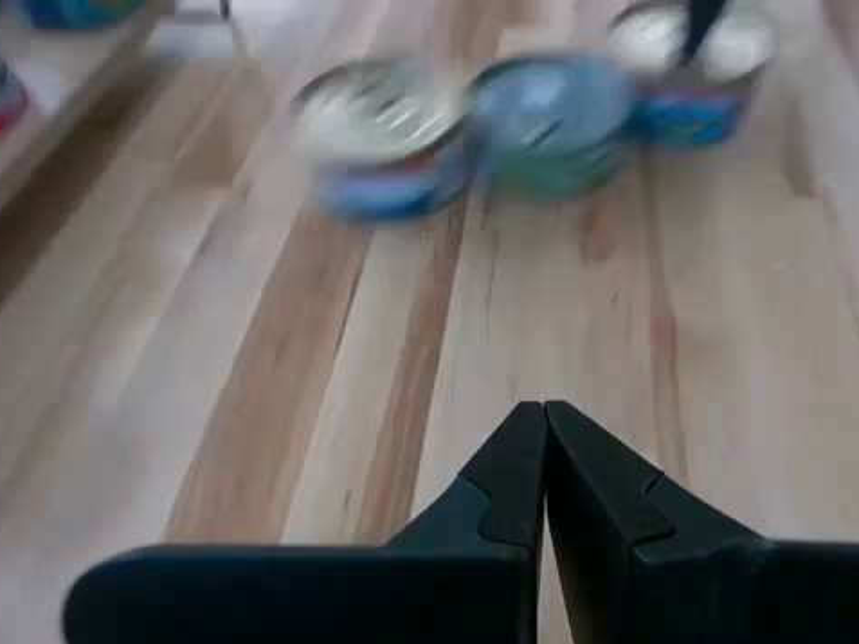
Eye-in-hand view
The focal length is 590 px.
open gripper how much for the tuna can at (x=553, y=98)? Use centimetres. Reply in plain English.
The width of the tuna can at (x=553, y=98) is 7.0 centimetres.
